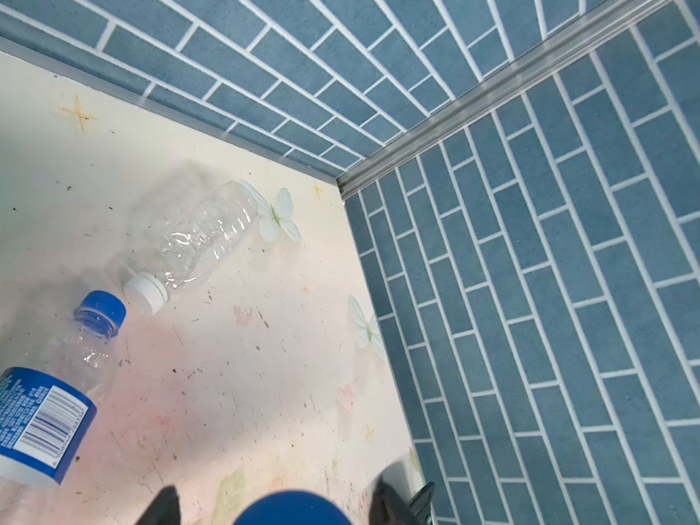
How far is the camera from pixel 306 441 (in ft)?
1.294

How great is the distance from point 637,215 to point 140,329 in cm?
61.2

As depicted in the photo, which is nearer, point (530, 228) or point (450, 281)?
point (530, 228)

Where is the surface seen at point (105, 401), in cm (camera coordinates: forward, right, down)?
(22.8, -18.3, 9.7)

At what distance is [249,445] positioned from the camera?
324mm

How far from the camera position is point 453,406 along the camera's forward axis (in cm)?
64.6

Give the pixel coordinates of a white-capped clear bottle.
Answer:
(197, 243)

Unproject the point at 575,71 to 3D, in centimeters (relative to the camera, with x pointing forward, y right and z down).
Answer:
(60.0, 29.9, -24.3)

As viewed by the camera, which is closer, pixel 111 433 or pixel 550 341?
pixel 111 433

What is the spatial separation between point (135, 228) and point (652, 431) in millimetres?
655

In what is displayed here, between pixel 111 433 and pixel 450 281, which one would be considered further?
pixel 450 281

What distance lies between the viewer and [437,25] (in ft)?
1.573

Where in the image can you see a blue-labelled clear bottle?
[21,419]

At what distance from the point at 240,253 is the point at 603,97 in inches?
20.67

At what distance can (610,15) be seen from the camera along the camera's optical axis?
1.858ft

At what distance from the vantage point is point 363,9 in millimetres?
413

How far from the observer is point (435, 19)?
1.546 feet

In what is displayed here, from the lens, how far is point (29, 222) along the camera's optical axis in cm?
22.5

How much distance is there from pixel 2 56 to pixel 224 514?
1.324 feet
